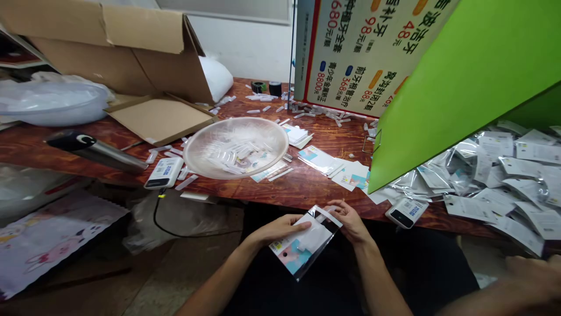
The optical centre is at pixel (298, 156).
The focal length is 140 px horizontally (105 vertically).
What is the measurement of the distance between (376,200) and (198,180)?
62.1cm

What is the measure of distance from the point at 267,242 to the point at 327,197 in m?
0.237

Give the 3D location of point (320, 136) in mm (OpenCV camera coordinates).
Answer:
(111, -132, 690)

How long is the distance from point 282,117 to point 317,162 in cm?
43.1

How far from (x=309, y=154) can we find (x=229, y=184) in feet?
1.103

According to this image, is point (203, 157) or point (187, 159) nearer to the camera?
point (187, 159)

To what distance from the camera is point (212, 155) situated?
21.15 inches

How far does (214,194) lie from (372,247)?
1.594ft

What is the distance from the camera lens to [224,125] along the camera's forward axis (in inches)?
21.98

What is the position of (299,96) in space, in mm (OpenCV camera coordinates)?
(5, -484, 850)

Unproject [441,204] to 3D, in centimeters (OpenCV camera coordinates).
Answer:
(51.4, 22.8, 49.9)

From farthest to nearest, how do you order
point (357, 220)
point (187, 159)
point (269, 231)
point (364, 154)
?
point (364, 154) → point (187, 159) → point (357, 220) → point (269, 231)

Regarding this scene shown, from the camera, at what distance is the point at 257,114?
2.591 ft

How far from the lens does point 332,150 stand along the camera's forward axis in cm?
62.5

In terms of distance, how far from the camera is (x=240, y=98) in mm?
913

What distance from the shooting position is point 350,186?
50.4 centimetres

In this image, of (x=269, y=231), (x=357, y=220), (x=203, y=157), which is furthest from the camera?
(x=203, y=157)

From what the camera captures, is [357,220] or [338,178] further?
[338,178]

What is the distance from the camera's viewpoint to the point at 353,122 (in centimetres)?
79.7

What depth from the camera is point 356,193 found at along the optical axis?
0.488 metres

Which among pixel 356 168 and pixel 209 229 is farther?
pixel 209 229

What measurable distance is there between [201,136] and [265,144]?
23.1 centimetres

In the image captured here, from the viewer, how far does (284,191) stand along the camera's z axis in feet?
1.536
